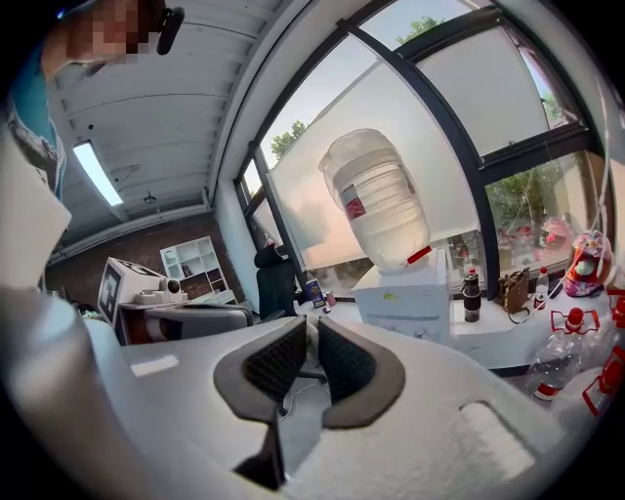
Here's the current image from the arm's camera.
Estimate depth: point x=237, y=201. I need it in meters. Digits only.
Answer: 2.375
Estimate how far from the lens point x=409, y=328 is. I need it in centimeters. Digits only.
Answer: 37.2
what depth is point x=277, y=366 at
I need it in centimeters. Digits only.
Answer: 6.6
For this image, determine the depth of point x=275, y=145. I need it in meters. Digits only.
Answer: 1.488
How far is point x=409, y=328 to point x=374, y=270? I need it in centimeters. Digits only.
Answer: 24.9
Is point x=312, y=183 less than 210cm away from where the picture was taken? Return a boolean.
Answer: True
